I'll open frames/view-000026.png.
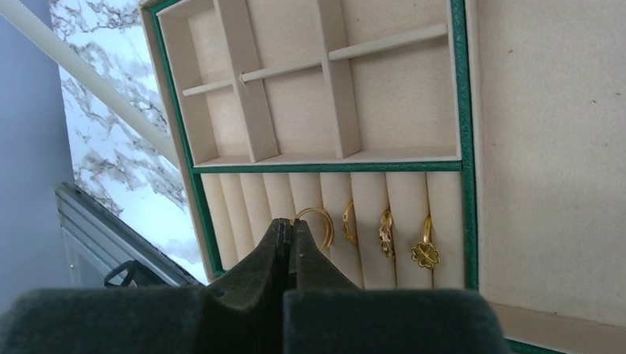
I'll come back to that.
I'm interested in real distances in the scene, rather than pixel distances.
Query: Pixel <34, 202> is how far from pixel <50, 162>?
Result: Approximately 0.063 meters.
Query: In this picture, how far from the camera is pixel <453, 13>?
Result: Approximately 0.104 meters.
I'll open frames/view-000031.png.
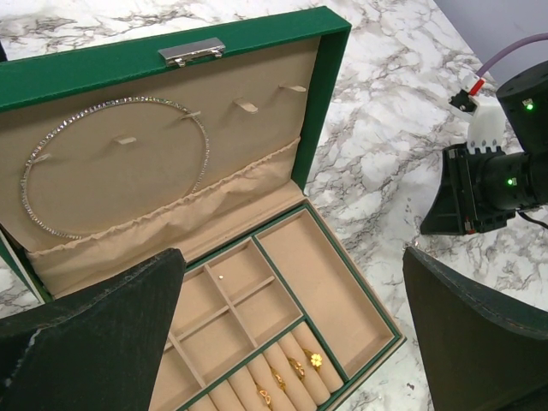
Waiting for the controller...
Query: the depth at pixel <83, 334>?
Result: Approximately 0.087 meters.
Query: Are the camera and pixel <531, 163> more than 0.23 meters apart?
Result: Yes.
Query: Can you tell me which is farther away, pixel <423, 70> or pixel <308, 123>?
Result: Pixel <423, 70>.
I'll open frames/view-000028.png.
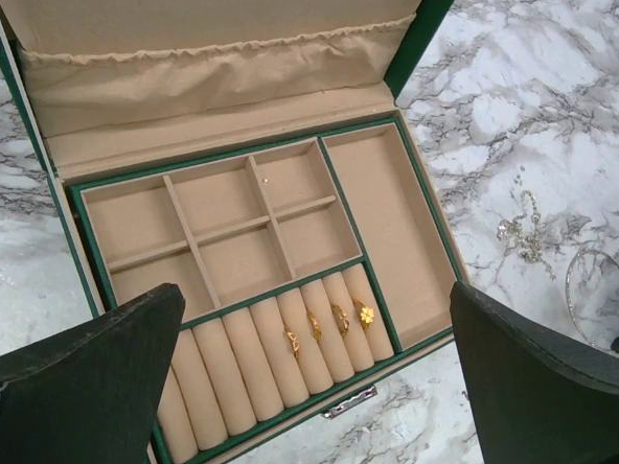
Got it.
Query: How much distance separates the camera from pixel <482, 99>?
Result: Approximately 0.445 meters.
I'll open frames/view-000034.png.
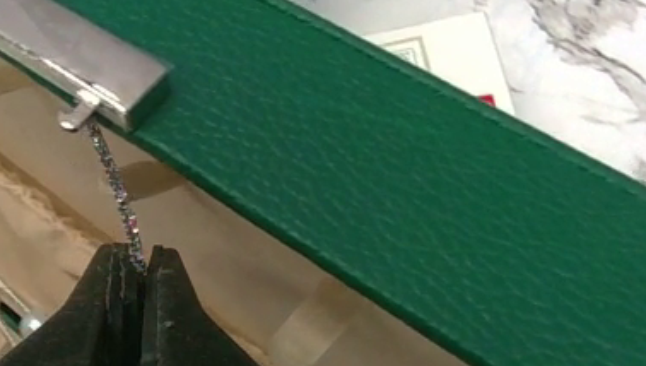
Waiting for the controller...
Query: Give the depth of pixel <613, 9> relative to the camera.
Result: Approximately 0.331 meters.
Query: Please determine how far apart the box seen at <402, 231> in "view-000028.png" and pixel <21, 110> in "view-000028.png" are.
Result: Approximately 0.231 meters.
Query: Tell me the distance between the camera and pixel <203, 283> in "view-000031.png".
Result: Approximately 0.319 meters.
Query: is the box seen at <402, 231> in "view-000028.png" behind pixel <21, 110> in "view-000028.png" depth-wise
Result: Yes.
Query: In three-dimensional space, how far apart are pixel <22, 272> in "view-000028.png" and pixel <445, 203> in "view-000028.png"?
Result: Approximately 0.319 meters.
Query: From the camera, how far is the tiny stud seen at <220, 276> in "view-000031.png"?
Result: Approximately 0.327 meters.
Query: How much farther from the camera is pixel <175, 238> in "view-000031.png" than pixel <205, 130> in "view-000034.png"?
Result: 0.216 meters.
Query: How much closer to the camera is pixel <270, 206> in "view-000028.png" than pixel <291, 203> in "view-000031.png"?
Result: 0.079 meters.
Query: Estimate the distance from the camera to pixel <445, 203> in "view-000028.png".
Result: Approximately 0.398 meters.
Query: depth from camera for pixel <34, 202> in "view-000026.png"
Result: Approximately 0.467 meters.
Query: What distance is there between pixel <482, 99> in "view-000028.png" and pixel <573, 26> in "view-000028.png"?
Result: Approximately 0.210 meters.
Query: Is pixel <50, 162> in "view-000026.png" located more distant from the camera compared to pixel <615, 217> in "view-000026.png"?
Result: Yes.
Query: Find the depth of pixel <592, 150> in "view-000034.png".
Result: Approximately 0.313 meters.
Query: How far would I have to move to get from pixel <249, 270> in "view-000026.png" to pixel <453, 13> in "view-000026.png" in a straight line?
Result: Approximately 0.094 meters.
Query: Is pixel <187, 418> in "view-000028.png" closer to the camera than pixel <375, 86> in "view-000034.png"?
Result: No.
